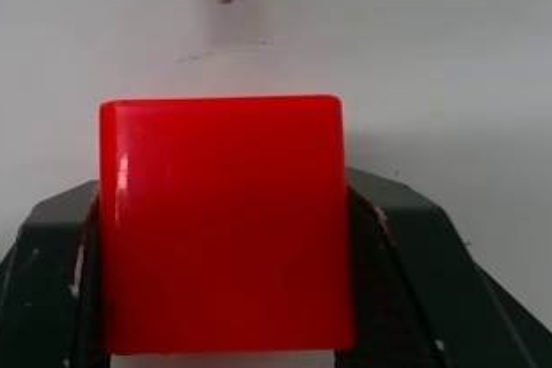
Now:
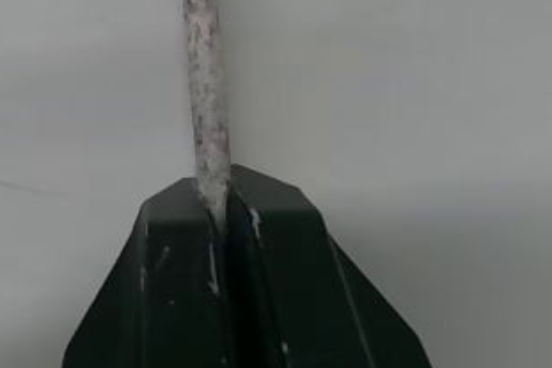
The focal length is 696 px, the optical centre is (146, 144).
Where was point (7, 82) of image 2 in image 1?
out of view
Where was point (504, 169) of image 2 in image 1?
out of view
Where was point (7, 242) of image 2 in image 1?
out of view
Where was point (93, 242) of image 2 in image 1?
out of view
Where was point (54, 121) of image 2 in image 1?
out of view
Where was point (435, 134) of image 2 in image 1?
out of view
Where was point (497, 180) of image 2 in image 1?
out of view
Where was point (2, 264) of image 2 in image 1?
out of view
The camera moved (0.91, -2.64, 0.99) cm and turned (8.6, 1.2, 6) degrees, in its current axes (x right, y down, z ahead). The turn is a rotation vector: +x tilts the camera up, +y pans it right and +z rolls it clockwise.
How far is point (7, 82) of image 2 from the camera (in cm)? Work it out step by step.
Same point in image 1: out of view, so can't triangulate
Depth by eye: about 10.6 cm
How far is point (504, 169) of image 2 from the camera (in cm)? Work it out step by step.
Same point in image 1: out of view, so can't triangulate
Depth by eye: about 10.0 cm
